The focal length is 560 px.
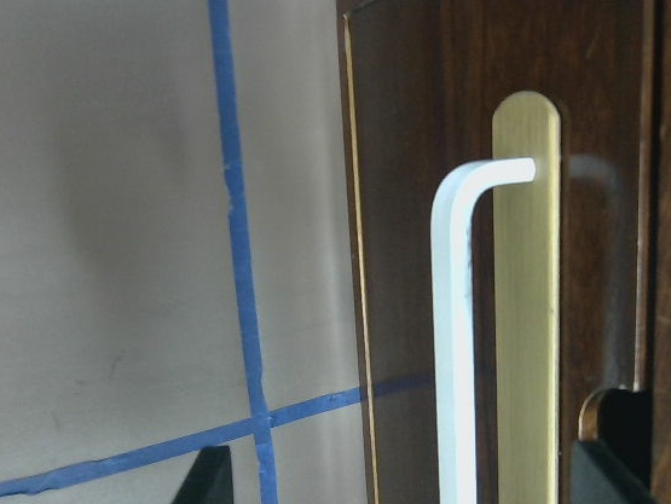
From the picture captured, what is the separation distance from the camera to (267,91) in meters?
0.295

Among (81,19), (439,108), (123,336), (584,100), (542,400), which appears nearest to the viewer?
(584,100)

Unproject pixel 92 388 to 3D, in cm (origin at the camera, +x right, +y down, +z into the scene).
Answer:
(-11.9, 6.7, 28.0)

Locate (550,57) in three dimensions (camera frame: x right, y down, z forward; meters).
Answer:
(0.065, -0.059, 0.167)

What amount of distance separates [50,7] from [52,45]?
1.6cm

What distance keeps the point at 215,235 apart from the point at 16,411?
0.407 ft

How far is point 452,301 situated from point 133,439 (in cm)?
20.1

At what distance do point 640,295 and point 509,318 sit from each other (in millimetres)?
49

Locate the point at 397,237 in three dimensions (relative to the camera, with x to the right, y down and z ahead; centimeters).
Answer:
(3.0, -0.7, 27.3)

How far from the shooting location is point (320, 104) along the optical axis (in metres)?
0.307

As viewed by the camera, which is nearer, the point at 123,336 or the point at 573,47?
the point at 573,47

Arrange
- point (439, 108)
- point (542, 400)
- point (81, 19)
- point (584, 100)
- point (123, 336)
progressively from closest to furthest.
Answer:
point (584, 100), point (542, 400), point (439, 108), point (81, 19), point (123, 336)

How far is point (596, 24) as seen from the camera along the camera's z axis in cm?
15.1

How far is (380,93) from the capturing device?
0.878ft

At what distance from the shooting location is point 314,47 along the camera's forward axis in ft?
0.989

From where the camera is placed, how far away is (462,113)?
0.211 m

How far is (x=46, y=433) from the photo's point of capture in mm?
274

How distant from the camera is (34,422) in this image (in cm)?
27.1

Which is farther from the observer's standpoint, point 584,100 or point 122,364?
point 122,364

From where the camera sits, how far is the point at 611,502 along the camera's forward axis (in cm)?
12.0

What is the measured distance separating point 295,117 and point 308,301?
4.03 inches

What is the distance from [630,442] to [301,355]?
194mm
